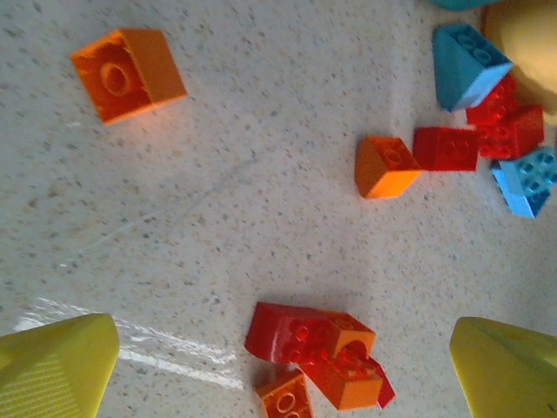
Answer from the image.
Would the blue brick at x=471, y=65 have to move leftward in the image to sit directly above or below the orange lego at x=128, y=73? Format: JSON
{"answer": "yes"}
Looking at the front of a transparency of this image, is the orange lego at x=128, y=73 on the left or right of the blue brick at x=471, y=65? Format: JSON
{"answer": "left"}
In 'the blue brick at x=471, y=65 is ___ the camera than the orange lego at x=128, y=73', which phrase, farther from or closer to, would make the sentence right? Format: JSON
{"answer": "farther from"}
